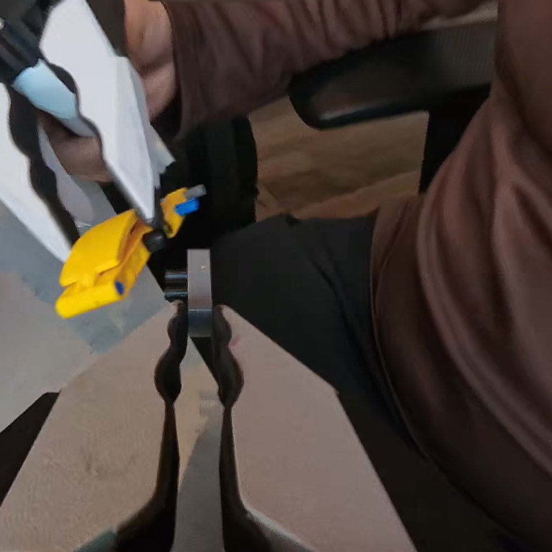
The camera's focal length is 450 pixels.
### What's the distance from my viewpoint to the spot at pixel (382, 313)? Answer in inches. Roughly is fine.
Around 13 inches.

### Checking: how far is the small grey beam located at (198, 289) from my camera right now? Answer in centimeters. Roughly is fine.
15 centimeters from the camera.

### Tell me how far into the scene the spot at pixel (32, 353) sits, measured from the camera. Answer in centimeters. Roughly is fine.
I'd say 20 centimeters.

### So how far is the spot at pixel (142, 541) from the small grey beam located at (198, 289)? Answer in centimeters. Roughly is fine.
The distance is about 9 centimeters.

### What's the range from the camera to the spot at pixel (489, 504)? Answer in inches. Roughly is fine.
Close to 10 inches.

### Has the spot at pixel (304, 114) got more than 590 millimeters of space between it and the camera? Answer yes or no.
no

